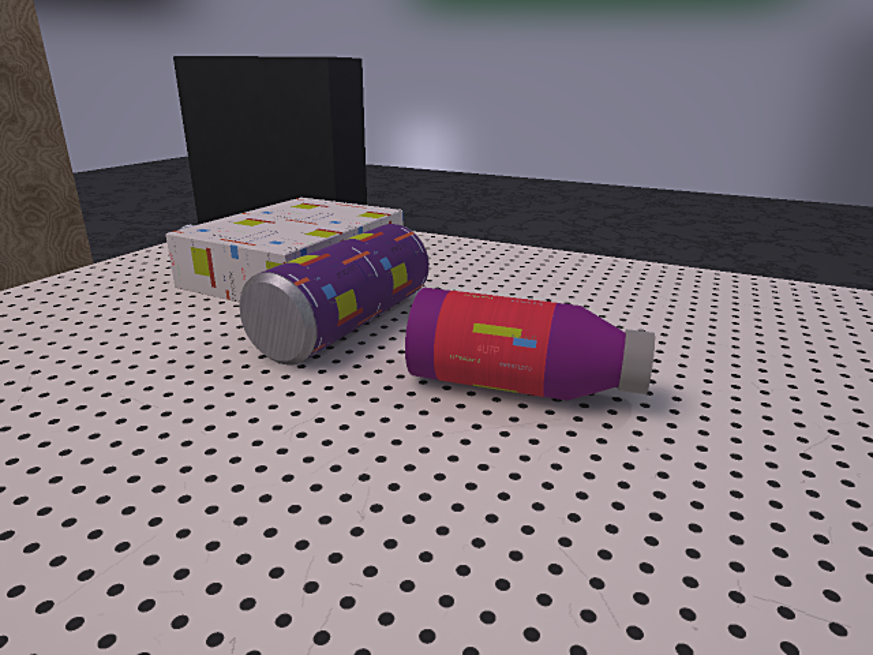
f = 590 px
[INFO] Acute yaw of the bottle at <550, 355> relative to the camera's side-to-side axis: 17°
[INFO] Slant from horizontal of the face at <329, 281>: 46°
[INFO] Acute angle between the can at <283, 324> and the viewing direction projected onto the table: 27°
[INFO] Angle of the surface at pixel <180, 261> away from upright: 0°
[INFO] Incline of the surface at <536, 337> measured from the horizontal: 54°
